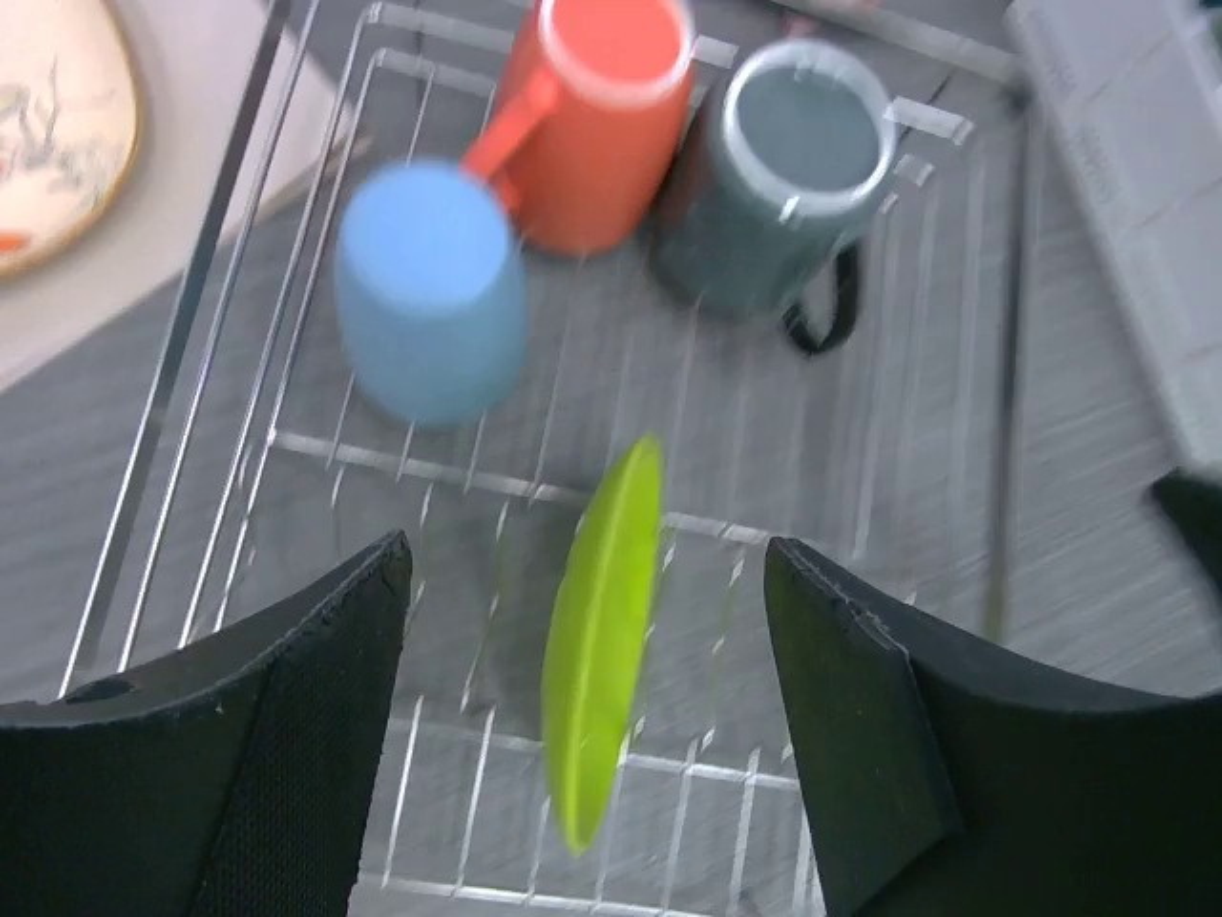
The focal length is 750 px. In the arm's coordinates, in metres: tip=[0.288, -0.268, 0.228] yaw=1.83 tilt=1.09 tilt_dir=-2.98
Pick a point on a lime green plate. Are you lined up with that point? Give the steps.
Lime green plate: at (600, 616)
Where the gripper would land if it went straight down: (516, 590)
Error right in the image ≈ 0.017 m
Error up in the image ≈ -0.013 m
Image right, in the arm's axes = (cos(yaw), sin(yaw)) = (cos(1.83), sin(1.83)) = (-0.256, 0.967)
Image up, in the arm's axes = (-sin(yaw), cos(yaw)) = (-0.967, -0.256)
Move = error right · image right + error up · image up = 0.017 · (-0.256, 0.967) + (-0.013) · (-0.967, -0.256) = (0.008, 0.020) m
Target = tip + move = (0.288, -0.268) + (0.008, 0.020) = (0.296, -0.248) m
Distance to move = √(0.008² + 0.020²) = 0.022 m
Lined up (within 0.02 m)? 0.022 ≥ 0.02, so no
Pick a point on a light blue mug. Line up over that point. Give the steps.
Light blue mug: at (430, 281)
Where the gripper would land if it went straight down: (516, 590)
Error right in the image ≈ -0.038 m
Error up in the image ≈ 0.090 m
Image right, in the arm's axes = (cos(yaw), sin(yaw)) = (cos(1.83), sin(1.83)) = (-0.256, 0.967)
Image up, in the arm's axes = (-sin(yaw), cos(yaw)) = (-0.967, -0.256)
Move = error right · image right + error up · image up = -0.038 · (-0.256, 0.967) + 0.090 · (-0.967, -0.256) = (-0.077, -0.060) m
Target = tip + move = (0.288, -0.268) + (-0.077, -0.060) = (0.211, -0.328) m
Distance to move = √((-0.077)² + (-0.060)²) = 0.098 m
Lined up before moving (within 0.02 m)? 0.098 ≥ 0.02, so no
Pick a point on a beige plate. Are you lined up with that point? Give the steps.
Beige plate: at (69, 100)
Where the gripper would land if it went straight down: (516, 590)
Error right in the image ≈ -0.208 m
Error up in the image ≈ 0.217 m
Image right, in the arm's axes = (cos(yaw), sin(yaw)) = (cos(1.83), sin(1.83)) = (-0.256, 0.967)
Image up, in the arm's axes = (-sin(yaw), cos(yaw)) = (-0.967, -0.256)
Move = error right · image right + error up · image up = -0.208 · (-0.256, 0.967) + 0.217 · (-0.967, -0.256) = (-0.157, -0.257) m
Target = tip + move = (0.288, -0.268) + (-0.157, -0.257) = (0.131, -0.525) m
Distance to move = √((-0.157)² + (-0.257)²) = 0.301 m
Lined up (within 0.02 m)? 0.301 ≥ 0.02, so no
